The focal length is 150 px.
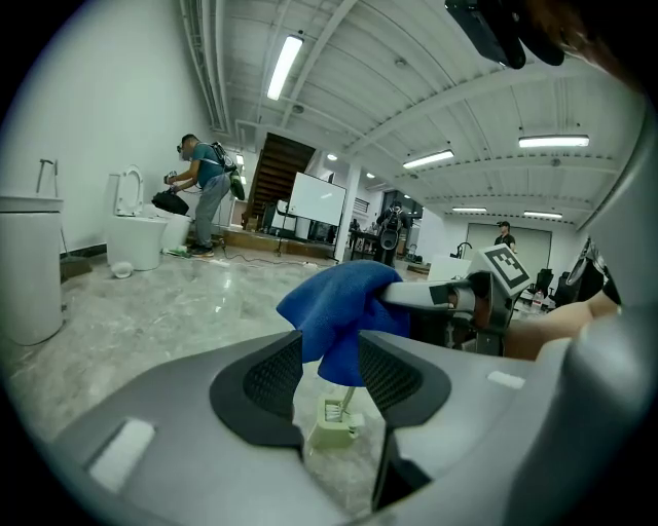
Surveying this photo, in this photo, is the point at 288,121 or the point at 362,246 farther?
the point at 362,246

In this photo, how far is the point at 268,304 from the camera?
90.3 cm

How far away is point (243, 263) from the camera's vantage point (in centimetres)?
167.2

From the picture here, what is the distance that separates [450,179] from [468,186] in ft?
2.13

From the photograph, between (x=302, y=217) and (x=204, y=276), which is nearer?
(x=204, y=276)

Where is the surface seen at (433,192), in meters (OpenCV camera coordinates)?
(3.424, -2.259, 4.478)

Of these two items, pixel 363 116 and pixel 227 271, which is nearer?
pixel 227 271

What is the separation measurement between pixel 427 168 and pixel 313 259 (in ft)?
12.19

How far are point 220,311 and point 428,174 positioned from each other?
475.4cm

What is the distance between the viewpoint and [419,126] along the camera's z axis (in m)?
2.04

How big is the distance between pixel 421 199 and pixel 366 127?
3486mm

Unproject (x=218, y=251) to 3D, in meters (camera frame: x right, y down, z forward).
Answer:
(-1.655, -0.115, 1.960)

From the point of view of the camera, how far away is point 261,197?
14.750ft

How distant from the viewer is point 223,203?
3.75 m

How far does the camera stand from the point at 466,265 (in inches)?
47.81

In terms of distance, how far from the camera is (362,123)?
2407mm

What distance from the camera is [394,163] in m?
3.58

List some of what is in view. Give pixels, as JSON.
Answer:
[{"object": "cloth", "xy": [340, 307]}, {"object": "toilet brush", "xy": [335, 423]}]
